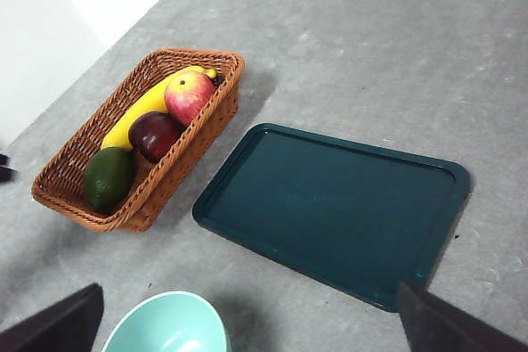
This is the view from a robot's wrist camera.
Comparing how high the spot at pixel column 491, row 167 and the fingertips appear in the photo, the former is higher.
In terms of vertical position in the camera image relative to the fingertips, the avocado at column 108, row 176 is further up.
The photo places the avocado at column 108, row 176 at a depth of 0.507 m.
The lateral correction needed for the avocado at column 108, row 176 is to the left.
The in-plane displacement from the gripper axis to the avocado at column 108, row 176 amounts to 0.179 m to the left and 0.085 m down.
